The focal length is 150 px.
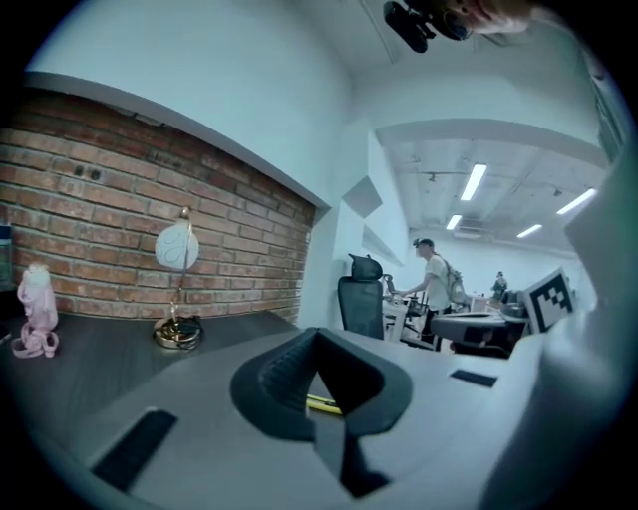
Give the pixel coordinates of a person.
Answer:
(434, 282)

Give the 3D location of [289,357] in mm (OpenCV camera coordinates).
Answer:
(-16, 58, 75)

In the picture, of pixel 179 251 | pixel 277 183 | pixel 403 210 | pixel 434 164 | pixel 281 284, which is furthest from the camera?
pixel 403 210

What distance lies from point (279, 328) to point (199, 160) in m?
0.748

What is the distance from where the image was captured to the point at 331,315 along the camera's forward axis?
0.905 metres

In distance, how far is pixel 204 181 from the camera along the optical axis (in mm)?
459

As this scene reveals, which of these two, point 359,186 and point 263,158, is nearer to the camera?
point 263,158

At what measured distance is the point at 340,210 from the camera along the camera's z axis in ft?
2.940

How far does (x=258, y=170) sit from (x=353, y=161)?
0.586m

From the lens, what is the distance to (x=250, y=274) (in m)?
0.670

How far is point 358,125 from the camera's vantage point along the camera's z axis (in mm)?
856

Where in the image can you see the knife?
(325,405)

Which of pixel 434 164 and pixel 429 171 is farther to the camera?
pixel 429 171

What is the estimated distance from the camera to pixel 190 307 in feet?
1.501

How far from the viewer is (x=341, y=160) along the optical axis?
2.961ft

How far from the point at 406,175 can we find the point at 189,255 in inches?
135.84

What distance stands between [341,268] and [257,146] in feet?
2.600

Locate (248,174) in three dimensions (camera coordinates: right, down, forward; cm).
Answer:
(-31.8, -36.9, 60.0)

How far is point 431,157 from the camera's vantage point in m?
1.896
